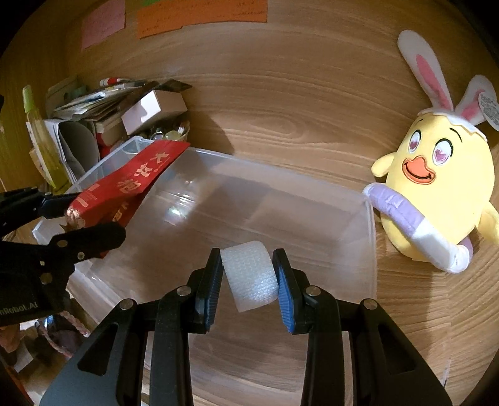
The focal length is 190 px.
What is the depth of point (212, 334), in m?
0.13
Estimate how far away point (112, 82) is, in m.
0.23
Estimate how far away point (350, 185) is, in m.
0.28
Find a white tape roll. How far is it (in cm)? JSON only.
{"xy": [246, 262], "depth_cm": 9.6}
